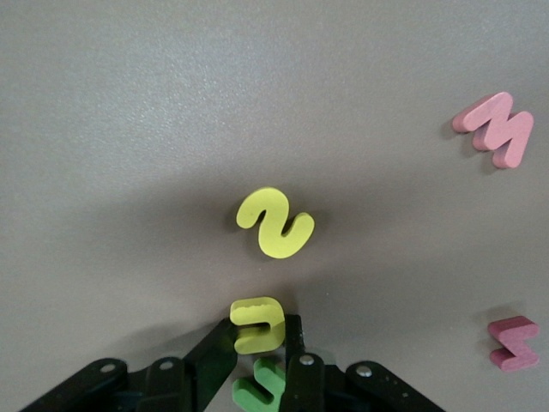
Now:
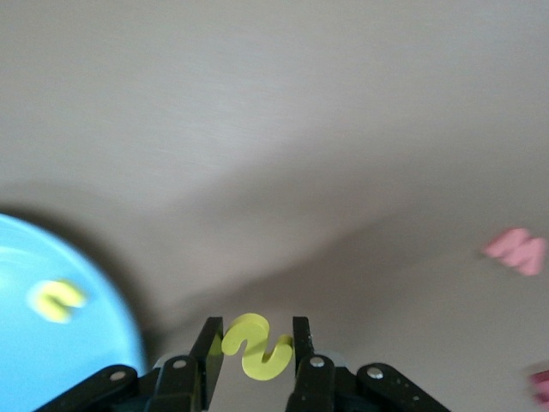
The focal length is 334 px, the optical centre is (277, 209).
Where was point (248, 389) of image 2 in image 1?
[70, 302]
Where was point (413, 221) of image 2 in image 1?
[360, 59]
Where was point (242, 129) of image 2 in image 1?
out of view
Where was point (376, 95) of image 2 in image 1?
out of view
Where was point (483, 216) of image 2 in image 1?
[459, 72]
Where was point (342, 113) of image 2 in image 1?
out of view
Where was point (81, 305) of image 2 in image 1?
out of view
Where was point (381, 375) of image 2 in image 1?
on the gripper
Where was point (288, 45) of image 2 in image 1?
out of view
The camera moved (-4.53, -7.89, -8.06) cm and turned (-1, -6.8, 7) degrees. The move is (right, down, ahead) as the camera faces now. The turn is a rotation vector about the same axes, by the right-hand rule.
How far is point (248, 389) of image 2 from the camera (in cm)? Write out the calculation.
Same point in image 1: (70, 302)
Lens distortion: small
Without the rotation = (70, 302) rotated by (1, 6.8, -7) degrees = (133, 311)
Shift in x = 133 - 248 = -115 px
Pixels from centre = 133 - 277 = -144 px
Depth = (focal length * move right - pixels from centre * move ahead) / shift = (334 * (-4.53) - (-144) * (-8.06)) / (-115) = (-1513.02 - 1160.64) / (-115) = -2673.66 / (-115) = 23.2 cm
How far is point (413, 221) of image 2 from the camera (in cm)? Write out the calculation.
Same point in image 1: (360, 59)
Lens distortion: small
Without the rotation = (360, 59) rotated by (1, 6.8, -7) degrees = (384, 35)
Shift in y = 35 - 221 = -186 px
Pixels from centre = 35 - 209 = -174 px
Depth = (focal length * move down - pixels from centre * move ahead) / shift = (334 * (-7.89) - (-174) * (-8.06)) / (-186) = (-2635.26 - 1402.44) / (-186) = -4037.7 / (-186) = 21.7 cm
